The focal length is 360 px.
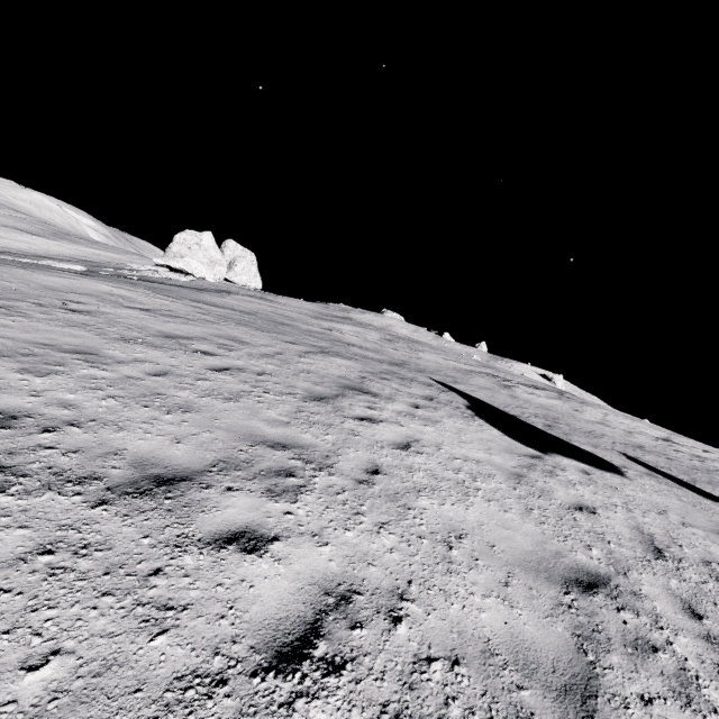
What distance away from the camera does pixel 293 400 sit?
7082 millimetres

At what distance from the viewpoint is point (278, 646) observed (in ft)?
8.22

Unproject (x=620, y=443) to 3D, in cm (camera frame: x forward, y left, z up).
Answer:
(1295, -941, -301)

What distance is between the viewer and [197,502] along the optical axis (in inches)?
142

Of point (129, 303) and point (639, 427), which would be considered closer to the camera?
point (129, 303)

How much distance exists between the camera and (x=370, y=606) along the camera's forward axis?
3.04 meters

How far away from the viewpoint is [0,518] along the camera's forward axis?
9.23 feet

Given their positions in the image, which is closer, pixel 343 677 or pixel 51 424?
pixel 343 677

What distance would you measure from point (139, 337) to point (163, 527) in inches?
238

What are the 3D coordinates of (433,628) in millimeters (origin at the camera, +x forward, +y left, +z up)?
(3012, -616, -2254)

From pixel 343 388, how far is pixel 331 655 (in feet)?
21.4

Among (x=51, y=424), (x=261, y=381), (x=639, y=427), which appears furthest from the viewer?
(x=639, y=427)

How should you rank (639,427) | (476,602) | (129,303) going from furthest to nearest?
(639,427), (129,303), (476,602)

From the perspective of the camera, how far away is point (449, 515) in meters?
4.75

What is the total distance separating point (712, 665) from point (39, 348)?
9.60 metres

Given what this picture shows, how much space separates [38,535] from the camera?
109 inches

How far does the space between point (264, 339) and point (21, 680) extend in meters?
9.82

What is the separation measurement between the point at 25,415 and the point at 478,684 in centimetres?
526

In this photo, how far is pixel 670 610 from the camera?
13.7 ft

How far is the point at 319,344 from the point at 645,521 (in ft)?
34.9

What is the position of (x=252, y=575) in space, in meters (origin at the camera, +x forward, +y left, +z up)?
(2.99, 0.89, -1.80)

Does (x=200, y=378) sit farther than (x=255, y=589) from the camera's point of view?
Yes

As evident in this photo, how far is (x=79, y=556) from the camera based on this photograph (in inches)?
106
